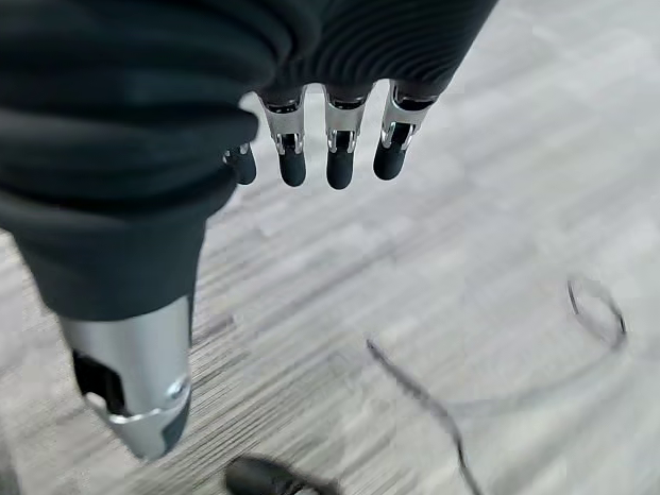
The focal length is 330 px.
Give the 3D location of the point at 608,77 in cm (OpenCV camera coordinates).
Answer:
(72.8, -44.6, 93.2)

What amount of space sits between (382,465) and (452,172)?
23.31 inches

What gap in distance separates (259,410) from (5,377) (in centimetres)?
44.9

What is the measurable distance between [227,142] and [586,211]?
87.8 cm

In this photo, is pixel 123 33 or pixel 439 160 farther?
pixel 439 160

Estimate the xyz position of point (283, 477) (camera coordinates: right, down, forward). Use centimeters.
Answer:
(-6.9, 33.8, 47.7)

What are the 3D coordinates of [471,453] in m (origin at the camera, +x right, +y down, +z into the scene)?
(0.223, 0.326, 0.532)

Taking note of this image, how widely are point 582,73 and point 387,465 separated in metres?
1.06

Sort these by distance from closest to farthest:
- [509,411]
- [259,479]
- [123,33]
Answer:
[123,33] < [259,479] < [509,411]

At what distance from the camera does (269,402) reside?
0.55 meters

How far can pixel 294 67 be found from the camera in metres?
0.09

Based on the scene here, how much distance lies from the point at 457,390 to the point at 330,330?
23.5cm

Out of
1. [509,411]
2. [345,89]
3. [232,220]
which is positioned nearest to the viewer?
[345,89]

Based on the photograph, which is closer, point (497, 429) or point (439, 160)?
point (497, 429)

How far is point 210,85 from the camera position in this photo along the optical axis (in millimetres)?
52

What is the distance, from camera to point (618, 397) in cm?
57.7

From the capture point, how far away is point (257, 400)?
0.55 meters

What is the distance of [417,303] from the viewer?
2.070 feet

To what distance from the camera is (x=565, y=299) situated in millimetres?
649

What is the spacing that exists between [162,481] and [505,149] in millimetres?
932

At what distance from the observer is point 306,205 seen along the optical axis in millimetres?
711

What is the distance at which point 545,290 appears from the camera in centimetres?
65.5

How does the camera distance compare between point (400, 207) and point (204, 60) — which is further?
point (400, 207)
